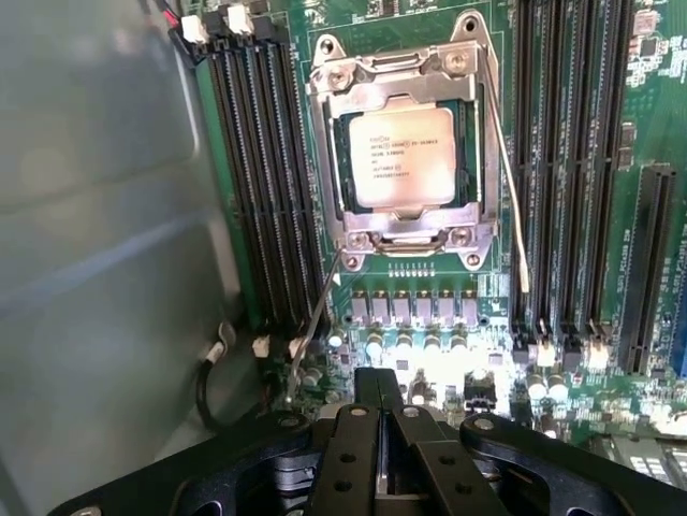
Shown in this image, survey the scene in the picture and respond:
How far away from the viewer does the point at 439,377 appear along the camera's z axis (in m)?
0.221

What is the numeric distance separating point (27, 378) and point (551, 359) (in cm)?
19.1

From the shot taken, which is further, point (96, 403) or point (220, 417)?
point (220, 417)

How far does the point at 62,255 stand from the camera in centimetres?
12.9

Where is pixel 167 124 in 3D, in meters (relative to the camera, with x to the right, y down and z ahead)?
(-0.074, -0.059, 0.178)

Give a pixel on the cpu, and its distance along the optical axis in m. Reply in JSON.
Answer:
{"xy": [402, 156], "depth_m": 0.175}

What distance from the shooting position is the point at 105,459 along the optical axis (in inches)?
5.73

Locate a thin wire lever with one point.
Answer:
(316,321)

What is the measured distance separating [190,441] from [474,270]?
0.496 feet

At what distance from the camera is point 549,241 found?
0.178 metres

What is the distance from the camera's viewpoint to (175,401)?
0.184 metres

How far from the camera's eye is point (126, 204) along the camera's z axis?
15.5 centimetres

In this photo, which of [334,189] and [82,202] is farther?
[334,189]

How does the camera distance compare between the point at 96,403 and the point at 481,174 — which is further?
the point at 481,174

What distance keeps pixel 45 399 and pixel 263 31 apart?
0.145 m

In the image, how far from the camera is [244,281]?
228mm

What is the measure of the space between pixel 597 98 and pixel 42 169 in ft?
0.620

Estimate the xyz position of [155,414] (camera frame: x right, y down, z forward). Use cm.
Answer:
(-7.7, 6.2, 17.1)

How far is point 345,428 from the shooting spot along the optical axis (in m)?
0.099
